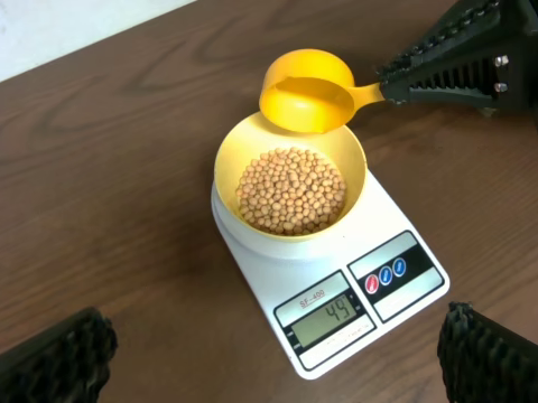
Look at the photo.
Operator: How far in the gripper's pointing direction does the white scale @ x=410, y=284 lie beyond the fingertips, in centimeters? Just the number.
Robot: 17.7
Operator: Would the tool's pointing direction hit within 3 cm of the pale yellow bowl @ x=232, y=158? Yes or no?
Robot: No
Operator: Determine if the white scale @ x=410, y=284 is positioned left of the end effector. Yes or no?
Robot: No
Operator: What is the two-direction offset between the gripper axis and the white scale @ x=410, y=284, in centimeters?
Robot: right by 11.4 / down by 12.8
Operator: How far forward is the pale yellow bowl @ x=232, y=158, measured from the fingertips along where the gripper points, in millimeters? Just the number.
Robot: 225
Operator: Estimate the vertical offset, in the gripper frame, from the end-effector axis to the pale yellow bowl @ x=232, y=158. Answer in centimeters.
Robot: down by 3.1
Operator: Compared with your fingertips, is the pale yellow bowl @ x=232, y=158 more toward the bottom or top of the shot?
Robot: Top
